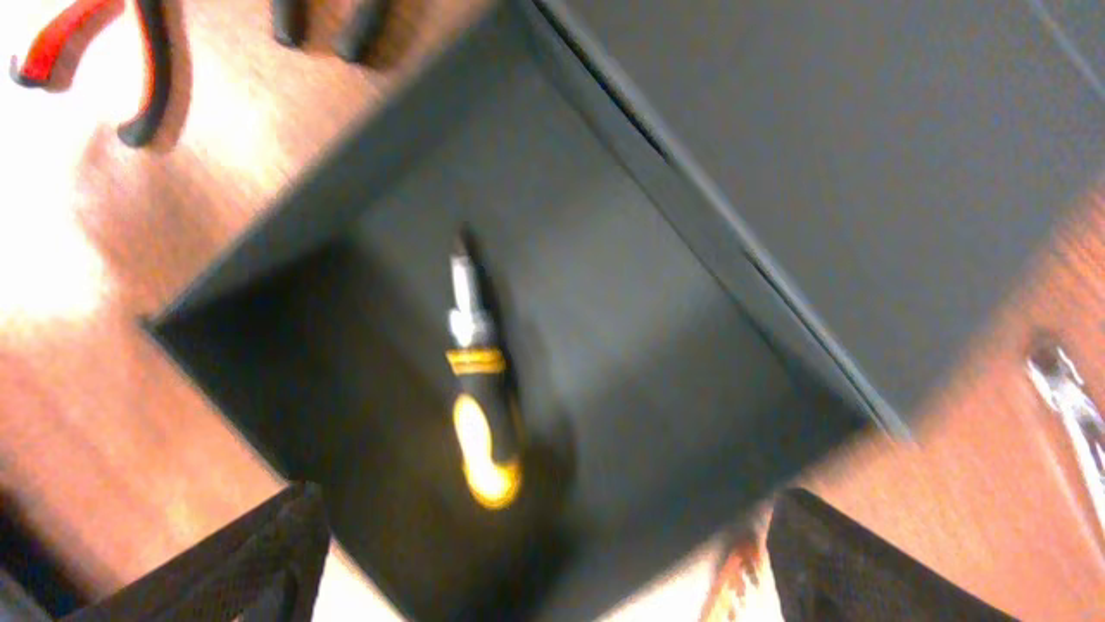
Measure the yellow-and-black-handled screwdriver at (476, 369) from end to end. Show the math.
Actual span: about 12.2 cm
Opposite edges: (455, 245), (501, 507)
Span in the image = sqrt((501 - 455)^2 + (507 - 245)^2) = 266 px
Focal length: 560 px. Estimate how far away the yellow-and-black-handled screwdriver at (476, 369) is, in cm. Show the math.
Depth = focal length * actual span / span in the image = 560 * 12.2 / 266 = 25.7 cm
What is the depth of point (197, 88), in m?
0.273
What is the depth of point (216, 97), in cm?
27.2
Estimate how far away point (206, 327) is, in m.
0.225
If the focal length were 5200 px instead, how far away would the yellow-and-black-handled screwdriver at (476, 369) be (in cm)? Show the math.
Depth = focal length * actual span / span in the image = 5200 * 12.2 / 266 = 238.5 cm
